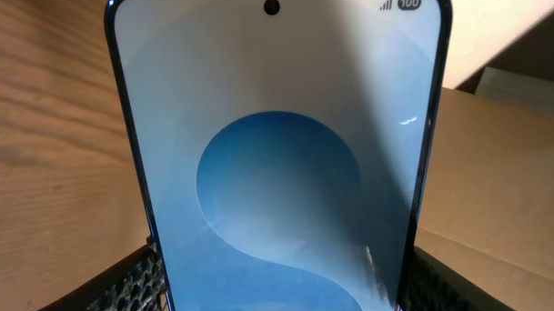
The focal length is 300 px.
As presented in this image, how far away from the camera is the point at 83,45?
198mm

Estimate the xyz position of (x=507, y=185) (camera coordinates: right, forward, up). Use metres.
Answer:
(0.618, 0.769, -0.082)

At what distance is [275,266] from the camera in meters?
0.088

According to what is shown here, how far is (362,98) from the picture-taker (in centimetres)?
7.1

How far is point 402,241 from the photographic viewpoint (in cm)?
8.3

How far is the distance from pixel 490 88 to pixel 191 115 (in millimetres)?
976

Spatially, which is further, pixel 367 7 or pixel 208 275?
pixel 208 275

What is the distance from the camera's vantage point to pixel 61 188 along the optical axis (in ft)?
0.721

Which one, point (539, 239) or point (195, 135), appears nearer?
point (195, 135)

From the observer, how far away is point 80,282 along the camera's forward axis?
0.270 m

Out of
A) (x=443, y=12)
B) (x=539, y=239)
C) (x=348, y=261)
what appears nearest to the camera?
(x=443, y=12)

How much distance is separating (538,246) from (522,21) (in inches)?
24.08

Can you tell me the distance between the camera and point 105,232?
0.278 meters

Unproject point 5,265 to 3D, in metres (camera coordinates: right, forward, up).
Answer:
(-0.183, 0.202, -0.075)

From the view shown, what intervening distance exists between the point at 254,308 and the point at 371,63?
0.081m

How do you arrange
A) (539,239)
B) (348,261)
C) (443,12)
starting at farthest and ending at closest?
(539,239) > (348,261) > (443,12)

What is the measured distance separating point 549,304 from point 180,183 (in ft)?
3.420

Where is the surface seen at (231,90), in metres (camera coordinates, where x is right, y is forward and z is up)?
(-0.011, 0.073, 0.016)

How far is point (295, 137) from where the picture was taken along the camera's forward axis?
7.6 cm

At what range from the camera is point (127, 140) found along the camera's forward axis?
26.3 centimetres

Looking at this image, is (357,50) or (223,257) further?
(223,257)

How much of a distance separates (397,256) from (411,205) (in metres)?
0.017
